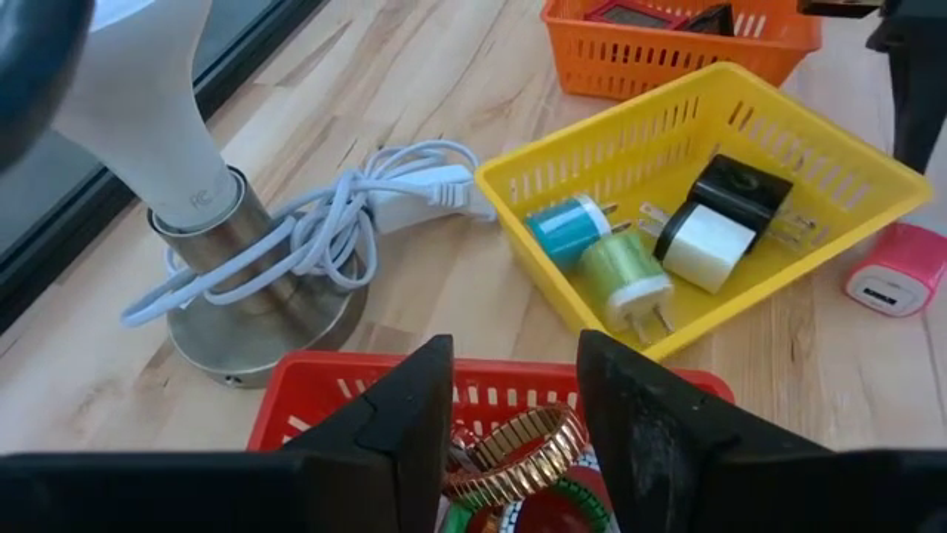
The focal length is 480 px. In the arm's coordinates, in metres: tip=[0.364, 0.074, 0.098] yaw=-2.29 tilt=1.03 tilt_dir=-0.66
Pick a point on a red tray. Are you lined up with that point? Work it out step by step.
Red tray: at (489, 399)
Going straight down, the gripper lands at: (528, 444)
Offset right in the image ≈ -0.013 m
Offset up in the image ≈ 0.018 m
Image right, in the arm's axes = (cos(yaw), sin(yaw)) = (cos(-2.29), sin(-2.29)) = (-0.659, -0.752)
Image up, in the arm's axes = (-sin(yaw), cos(yaw)) = (0.752, -0.659)
Move = offset right · image right + offset up · image up = -0.013 · (-0.659, -0.752) + 0.018 · (0.752, -0.659) = (0.022, -0.002) m
Goal = tip + move = (0.364, 0.074) + (0.022, -0.002) = (0.386, 0.072) m
Distance to move = √(0.022² + (-0.002)²) = 0.022 m
Lined up (within 0.02 m)? 0.022 ≥ 0.02, so no
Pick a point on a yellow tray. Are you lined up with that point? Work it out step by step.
Yellow tray: at (829, 133)
Going straight down, the gripper lands at: (528, 444)
Offset right in the image ≈ 0.143 m
Offset up in the image ≈ 0.127 m
Image right, in the arm's axes = (cos(yaw), sin(yaw)) = (cos(-2.29), sin(-2.29)) = (-0.659, -0.752)
Image up, in the arm's axes = (-sin(yaw), cos(yaw)) = (0.752, -0.659)
Move = offset right · image right + offset up · image up = 0.143 · (-0.659, -0.752) + 0.127 · (0.752, -0.659) = (0.001, -0.191) m
Goal = tip + move = (0.364, 0.074) + (0.001, -0.191) = (0.365, -0.117) m
Distance to move = √(0.001² + (-0.191)²) = 0.191 m
Lined up (within 0.02 m)? 0.191 ≥ 0.02, so no
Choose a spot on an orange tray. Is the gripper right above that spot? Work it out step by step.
Orange tray: at (650, 54)
Going straight down, the gripper lands at: (528, 444)
Offset right in the image ≈ 0.088 m
Offset up in the image ≈ 0.224 m
Image right, in the arm's axes = (cos(yaw), sin(yaw)) = (cos(-2.29), sin(-2.29)) = (-0.659, -0.752)
Image up, in the arm's axes = (-sin(yaw), cos(yaw)) = (0.752, -0.659)
Move = offset right · image right + offset up · image up = 0.088 · (-0.659, -0.752) + 0.224 · (0.752, -0.659) = (0.110, -0.214) m
Goal = tip + move = (0.364, 0.074) + (0.110, -0.214) = (0.474, -0.140) m
Distance to move = √(0.110² + (-0.214)²) = 0.241 m
Lined up (within 0.02 m)? 0.241 ≥ 0.02, so no
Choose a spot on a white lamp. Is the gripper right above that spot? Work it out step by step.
White lamp: at (176, 163)
Going straight down, the gripper lands at: (528, 444)
Offset right in the image ≈ -0.114 m
Offset up in the image ≈ 0.078 m
Image right, in the arm's axes = (cos(yaw), sin(yaw)) = (cos(-2.29), sin(-2.29)) = (-0.659, -0.752)
Image up, in the arm's axes = (-sin(yaw), cos(yaw)) = (0.752, -0.659)
Move = offset right · image right + offset up · image up = -0.114 · (-0.659, -0.752) + 0.078 · (0.752, -0.659) = (0.134, 0.034) m
Goal = tip + move = (0.364, 0.074) + (0.134, 0.034) = (0.498, 0.108) m
Distance to move = √(0.134² + 0.034²) = 0.138 m
Lined up (within 0.02 m)? 0.138 ≥ 0.02, so no
